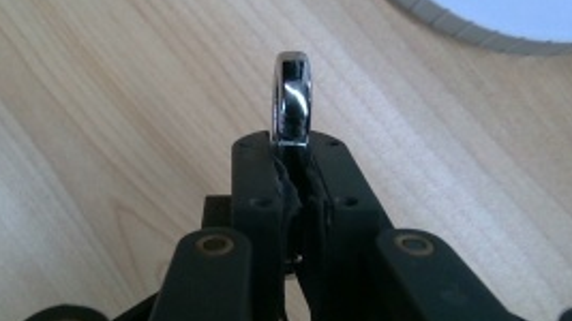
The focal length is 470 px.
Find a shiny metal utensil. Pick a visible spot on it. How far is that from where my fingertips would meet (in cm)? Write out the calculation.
Where the fingertips would meet: at (282, 170), depth ≈ 11.2 cm
Shiny metal utensil: at (292, 99), depth ≈ 10.0 cm
Forward = object depth - fingertip depth = 10.0 - 11.2 = -1.2 cm
Right of the fingertips ≈ 0.1 cm
Down from the fingertips ≈ -1.6 cm
Distance = √(forward² + right² + down²) = √((-1.2)² + 0.1² + (-1.6)²) = 2.0 cm
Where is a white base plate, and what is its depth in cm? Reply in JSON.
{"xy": [433, 13], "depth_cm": 18.2}
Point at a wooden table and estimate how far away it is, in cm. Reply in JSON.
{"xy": [7, 80], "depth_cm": 19.1}
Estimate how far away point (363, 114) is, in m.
0.19
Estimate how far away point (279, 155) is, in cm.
10.5
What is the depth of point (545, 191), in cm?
18.3
